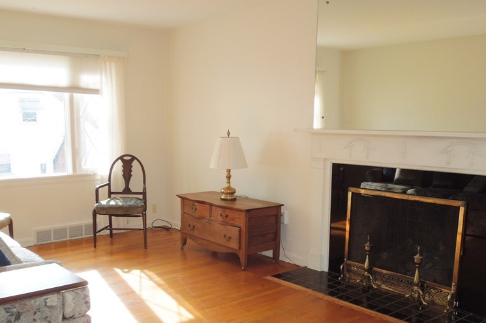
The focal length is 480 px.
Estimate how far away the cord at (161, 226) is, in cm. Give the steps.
Edges: (151, 223), (172, 227)
True size ~ 27.1 cm
Size in the image = sqrt((172 - 151)**2 + (227 - 223)**2) = 21 px
Depth = focal length * true size / size in the image = 480 * 27.1 / 21 = 619.4 cm
